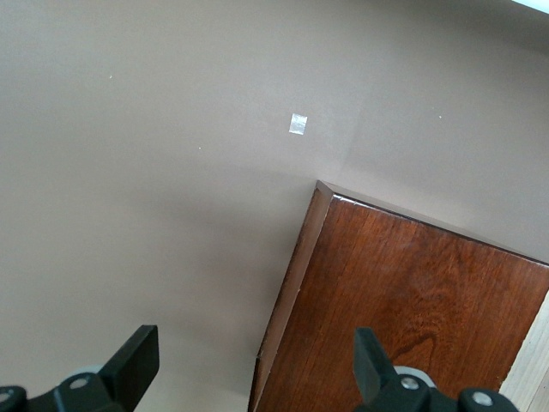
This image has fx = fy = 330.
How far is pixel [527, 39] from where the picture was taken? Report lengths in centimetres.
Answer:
51.0 centimetres from the camera.
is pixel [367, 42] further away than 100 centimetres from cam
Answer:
no
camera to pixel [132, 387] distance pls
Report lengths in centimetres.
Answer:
12.7 centimetres or so.
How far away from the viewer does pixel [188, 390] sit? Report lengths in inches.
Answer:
Pixel [188, 390] sits about 24.4 inches away.
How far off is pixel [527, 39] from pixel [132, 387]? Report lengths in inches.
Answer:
~26.5 inches
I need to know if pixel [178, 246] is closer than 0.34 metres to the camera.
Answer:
no
